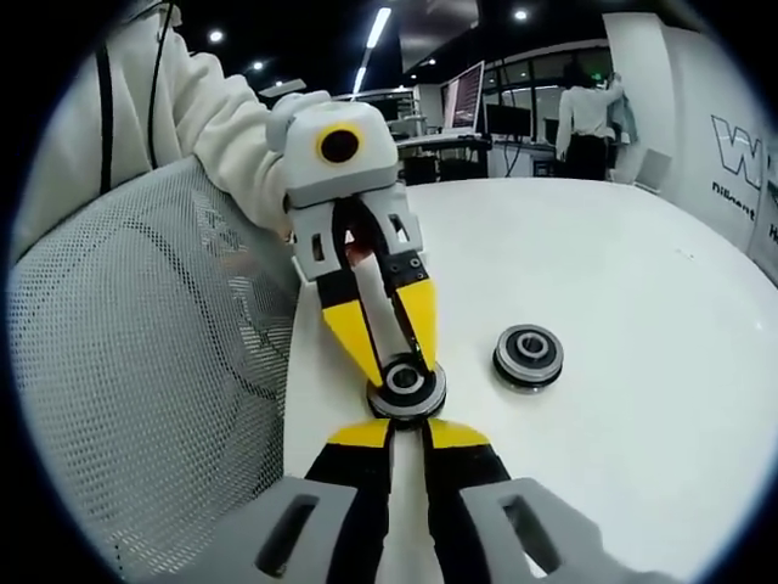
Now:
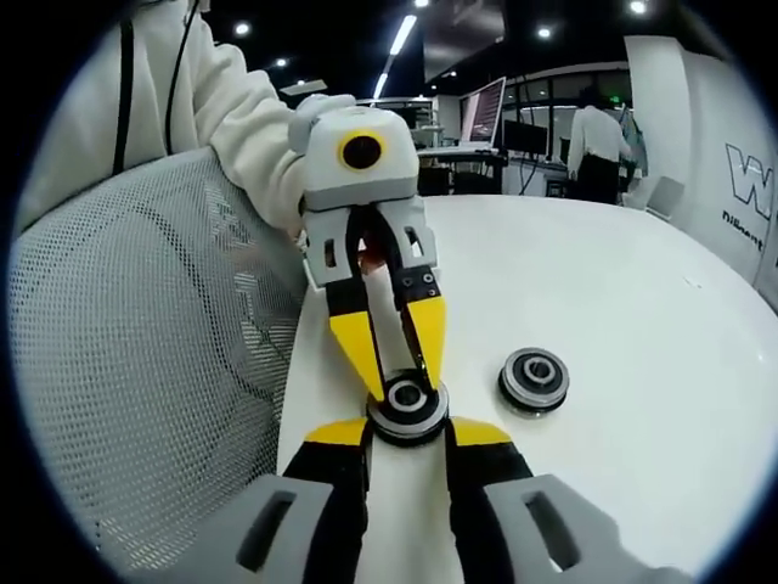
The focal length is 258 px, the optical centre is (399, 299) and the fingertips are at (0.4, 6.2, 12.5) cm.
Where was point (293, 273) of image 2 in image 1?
[286, 272]
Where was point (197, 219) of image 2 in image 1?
[187, 228]
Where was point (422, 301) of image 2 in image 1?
[411, 285]
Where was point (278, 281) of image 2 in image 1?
[273, 282]
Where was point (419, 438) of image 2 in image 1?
[418, 420]
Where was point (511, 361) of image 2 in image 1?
[504, 339]
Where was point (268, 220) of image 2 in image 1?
[255, 221]
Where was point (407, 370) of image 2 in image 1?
[403, 354]
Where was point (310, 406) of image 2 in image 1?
[312, 400]
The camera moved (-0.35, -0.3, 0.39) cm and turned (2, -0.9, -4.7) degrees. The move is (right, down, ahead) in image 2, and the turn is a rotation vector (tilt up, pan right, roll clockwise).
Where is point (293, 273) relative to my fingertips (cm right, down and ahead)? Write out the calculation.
Match in image 1: (286, 272)
Lens distortion: small
With the camera's turn undone = (286, 272) rotated by (-2, 0.9, 4.7) degrees = (293, 272)
Shift in y = 272 - 273 = -1 px, too small to triangulate
Estimated depth ≈ 27.3 cm
Right of the camera ≈ -12.0 cm
Down from the camera ≈ -2.9 cm
Offset = (right, down, depth) - fingertips = (-12.0, -2.9, 27.3) - (0.4, 6.2, 12.5) = (-12.4, -9.1, 14.8) cm
Is that point where the fingertips would close? no
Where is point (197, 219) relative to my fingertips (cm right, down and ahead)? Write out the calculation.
Match in image 1: (187, 228)
Lens distortion: too large to triangulate
Estimated depth ≈ 15.9 cm
Right of the camera ≈ -17.0 cm
Down from the camera ≈ -6.7 cm
Offset = (right, down, depth) - fingertips = (-17.0, -6.7, 15.9) - (0.4, 6.2, 12.5) = (-17.4, -12.9, 3.4) cm
Is that point where the fingertips would close? no
